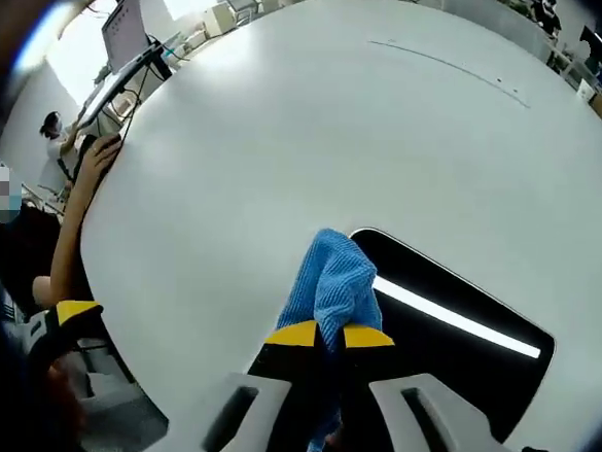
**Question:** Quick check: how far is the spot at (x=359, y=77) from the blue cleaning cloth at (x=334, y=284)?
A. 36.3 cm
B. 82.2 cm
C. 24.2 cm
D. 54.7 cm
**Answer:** C

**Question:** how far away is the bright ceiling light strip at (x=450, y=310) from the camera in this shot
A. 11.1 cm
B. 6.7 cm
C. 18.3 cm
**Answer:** A

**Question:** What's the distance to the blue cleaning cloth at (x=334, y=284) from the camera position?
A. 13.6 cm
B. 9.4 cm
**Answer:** B

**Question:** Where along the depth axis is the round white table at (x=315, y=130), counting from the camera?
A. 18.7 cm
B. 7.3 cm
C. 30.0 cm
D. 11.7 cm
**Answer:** A

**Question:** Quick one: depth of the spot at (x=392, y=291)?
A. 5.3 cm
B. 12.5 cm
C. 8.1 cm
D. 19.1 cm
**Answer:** B

